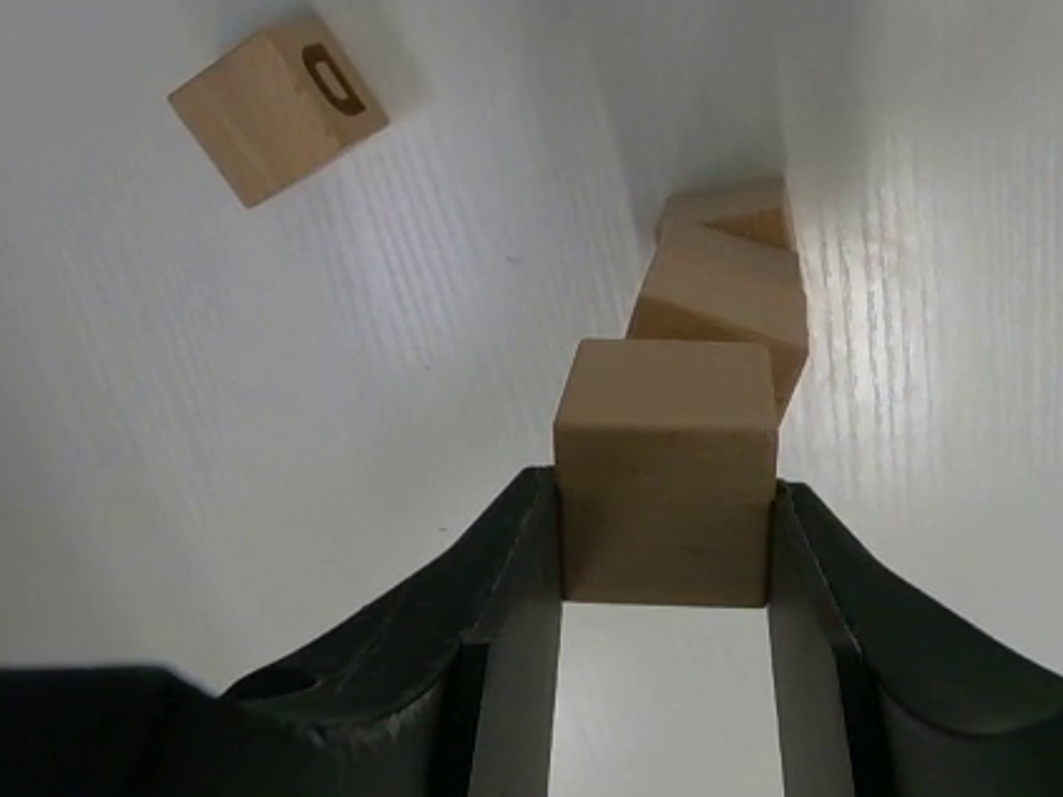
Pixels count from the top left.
Q1. Jaw opening for the plain tan wooden cube at (664, 423)?
(1) 3 cm (2) 5 cm (3) 18 cm (4) 10 cm
A1. (1)

Q2. Please tell me the depth of the plain tan wooden cube at (664, 423) as seen from the camera.
(1) 13 cm (2) 6 cm (3) 9 cm
A2. (1)

